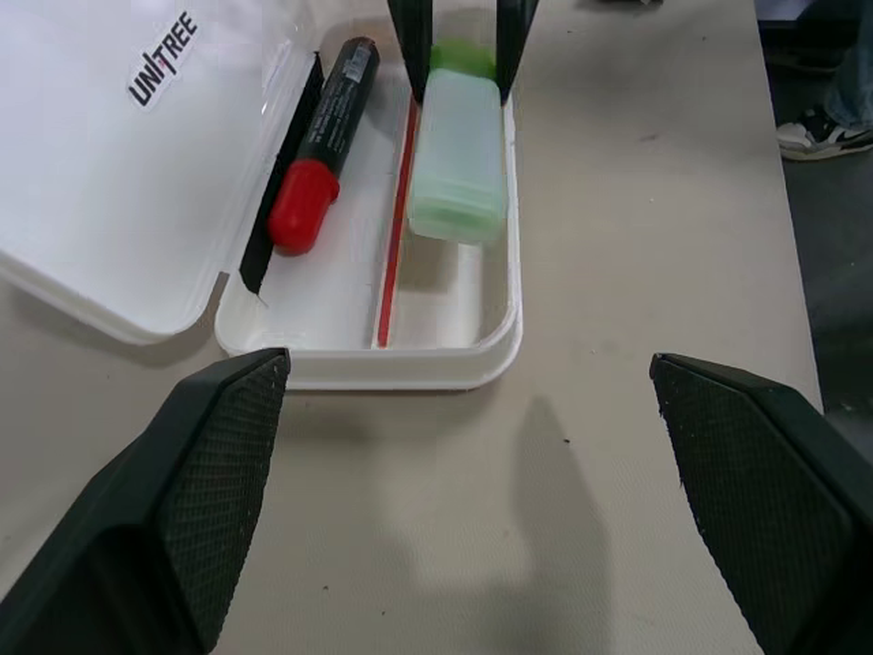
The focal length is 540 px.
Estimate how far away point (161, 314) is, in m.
0.148
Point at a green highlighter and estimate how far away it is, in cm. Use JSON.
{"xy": [456, 204], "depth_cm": 14.9}
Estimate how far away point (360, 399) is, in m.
0.158
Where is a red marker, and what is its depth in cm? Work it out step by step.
Location: (310, 187)
Opposite edges: (306, 136), (347, 154)
Size in pixels = sqrt((347 - 306)^2 + (154 - 136)^2) = 45 px
Real size ≈ 1.7 cm
Depth = focal length * real size / size in pixels = 540 * 1.7 / 45 = 20.4 cm
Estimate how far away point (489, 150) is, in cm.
16.2
